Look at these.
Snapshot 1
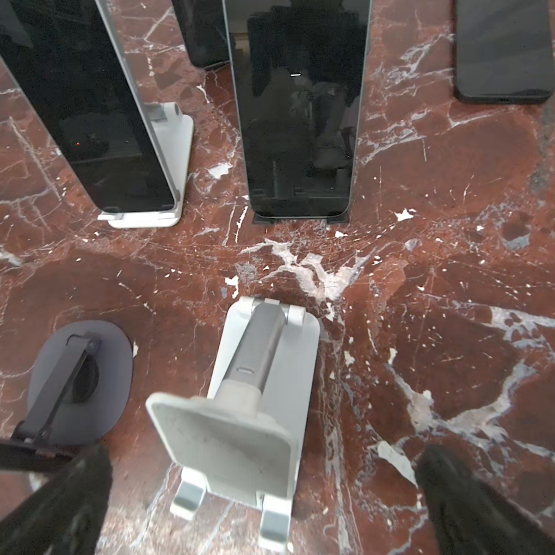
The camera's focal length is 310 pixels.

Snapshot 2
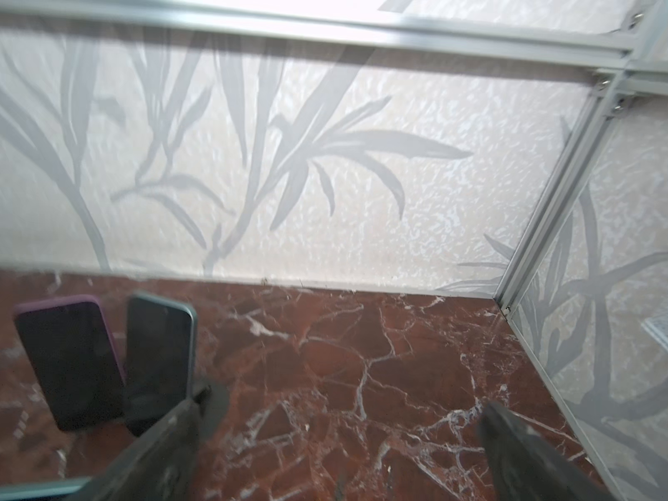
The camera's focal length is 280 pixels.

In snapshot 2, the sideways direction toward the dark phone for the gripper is left.
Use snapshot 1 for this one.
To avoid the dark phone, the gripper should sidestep left.
